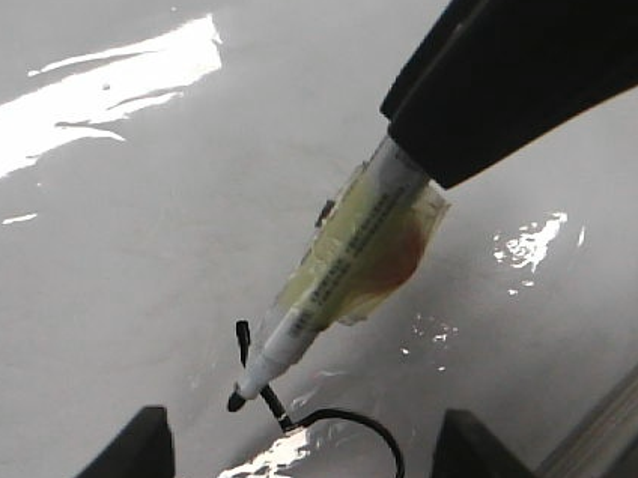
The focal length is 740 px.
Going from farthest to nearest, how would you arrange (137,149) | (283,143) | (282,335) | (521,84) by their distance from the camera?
(283,143), (137,149), (282,335), (521,84)

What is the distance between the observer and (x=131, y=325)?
23.9 centimetres

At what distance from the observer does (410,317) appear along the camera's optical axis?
0.910ft

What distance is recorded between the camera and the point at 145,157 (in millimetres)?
261

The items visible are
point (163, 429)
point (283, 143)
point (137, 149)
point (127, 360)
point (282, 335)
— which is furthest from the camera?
point (283, 143)

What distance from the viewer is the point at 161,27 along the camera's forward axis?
279 mm

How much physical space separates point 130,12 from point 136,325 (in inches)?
4.67

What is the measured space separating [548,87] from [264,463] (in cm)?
14.8

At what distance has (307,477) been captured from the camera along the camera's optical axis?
0.798 feet

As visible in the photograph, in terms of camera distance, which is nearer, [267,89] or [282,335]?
[282,335]

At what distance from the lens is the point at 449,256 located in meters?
0.29

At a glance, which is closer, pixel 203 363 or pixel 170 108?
pixel 203 363

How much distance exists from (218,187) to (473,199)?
10.7 cm

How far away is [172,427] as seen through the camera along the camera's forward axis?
0.765ft

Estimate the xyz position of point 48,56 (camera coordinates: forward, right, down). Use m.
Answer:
(0.259, -0.094, -0.064)

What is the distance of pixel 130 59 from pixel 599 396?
0.22 m

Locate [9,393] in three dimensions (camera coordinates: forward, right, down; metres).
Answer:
(0.220, -0.092, 0.046)

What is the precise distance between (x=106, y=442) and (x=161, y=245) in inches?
2.62

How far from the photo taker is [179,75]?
0.28m

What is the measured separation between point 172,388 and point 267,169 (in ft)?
0.29

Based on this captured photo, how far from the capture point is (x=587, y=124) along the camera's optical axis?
341mm

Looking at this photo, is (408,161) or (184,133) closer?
(408,161)

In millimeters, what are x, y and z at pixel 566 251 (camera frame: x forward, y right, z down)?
(314, 103, 5)
